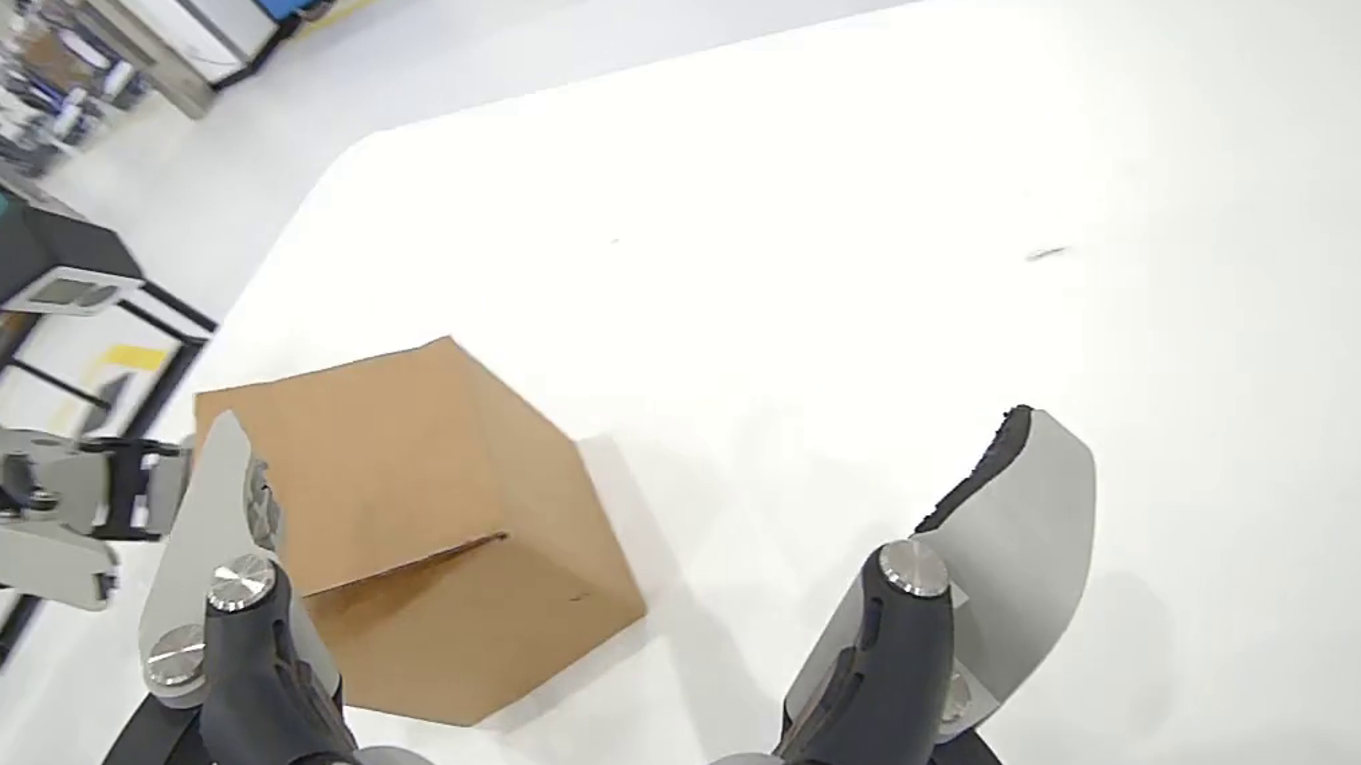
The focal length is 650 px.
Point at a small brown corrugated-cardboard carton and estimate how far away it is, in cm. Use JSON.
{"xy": [455, 558], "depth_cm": 16.0}
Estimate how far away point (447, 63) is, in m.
2.29
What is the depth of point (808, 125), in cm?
28.9
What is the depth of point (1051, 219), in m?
0.21
